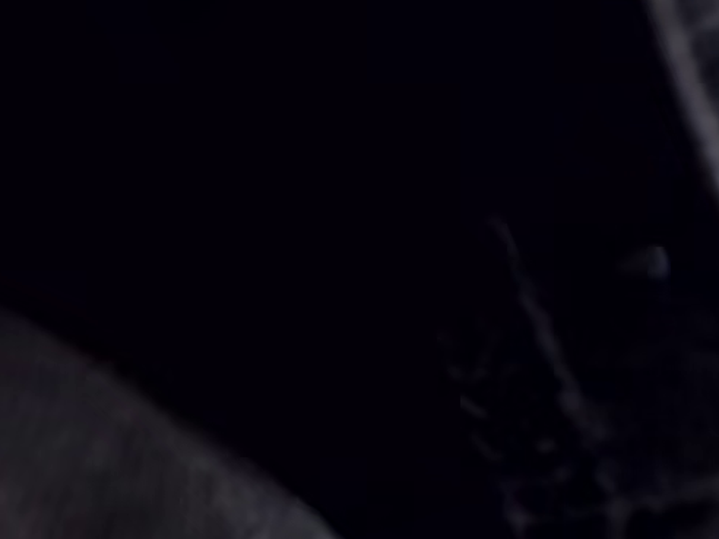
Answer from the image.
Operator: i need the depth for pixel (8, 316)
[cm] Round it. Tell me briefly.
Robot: Relative to the camera, pixel (8, 316) sits at a depth of 9cm.
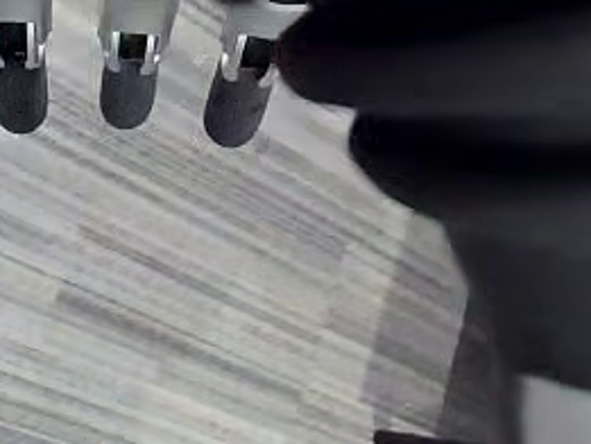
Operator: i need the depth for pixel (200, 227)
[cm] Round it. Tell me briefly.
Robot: Relative to the camera, pixel (200, 227) sits at a depth of 75cm.
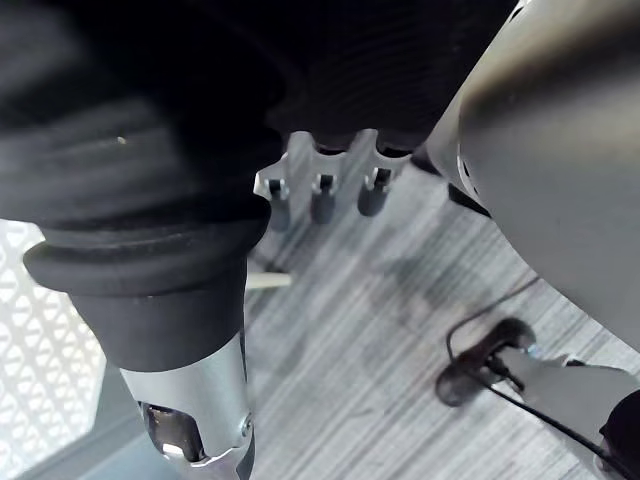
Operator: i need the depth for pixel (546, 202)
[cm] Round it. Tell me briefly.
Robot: Relative to the camera, pixel (546, 202) sits at a depth of 12cm.
